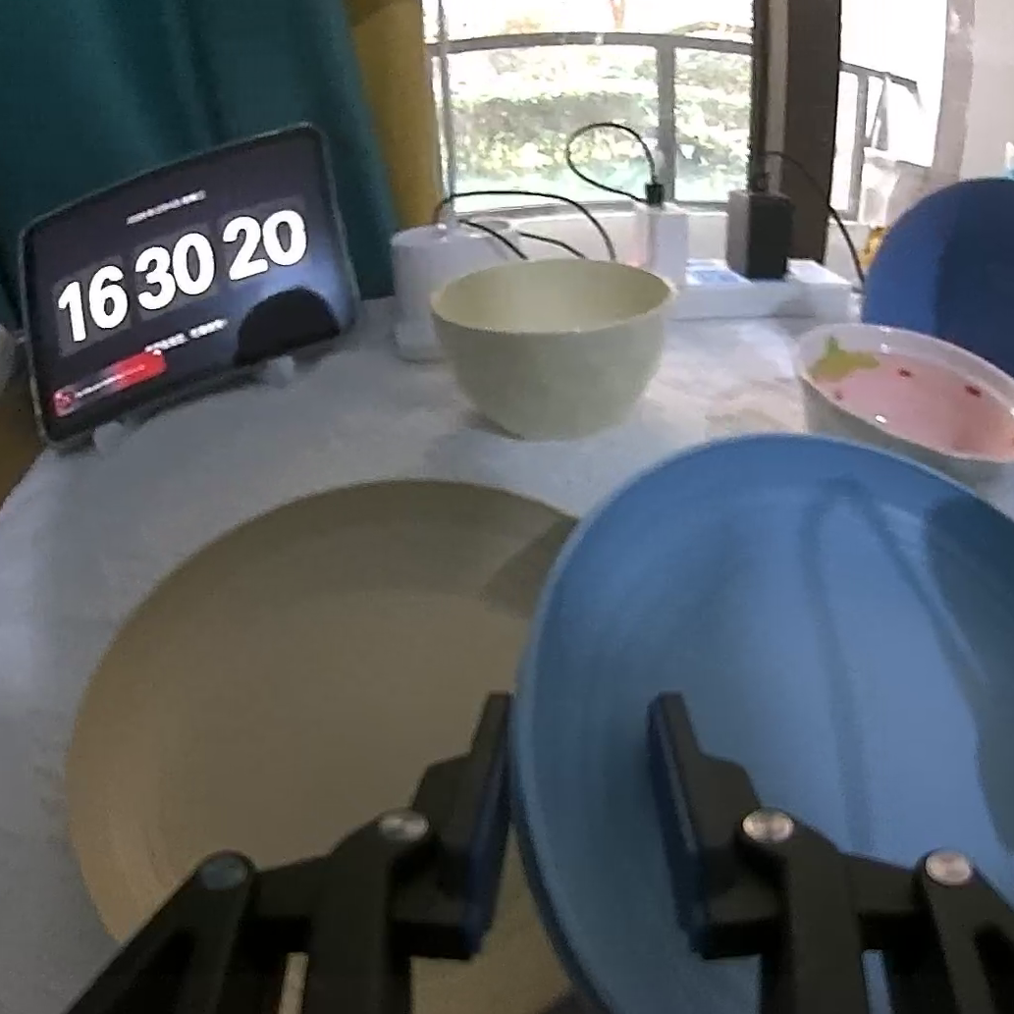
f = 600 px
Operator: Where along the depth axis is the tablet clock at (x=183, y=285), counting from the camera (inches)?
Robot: ~12.1 in.
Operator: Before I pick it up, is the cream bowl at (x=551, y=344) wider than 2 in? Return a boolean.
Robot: True
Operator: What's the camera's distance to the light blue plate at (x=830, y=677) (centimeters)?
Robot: ~15.4 cm.
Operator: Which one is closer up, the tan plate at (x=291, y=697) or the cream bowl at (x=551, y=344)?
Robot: The tan plate.
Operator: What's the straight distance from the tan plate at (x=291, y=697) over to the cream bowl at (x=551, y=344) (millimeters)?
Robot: ~164 mm.
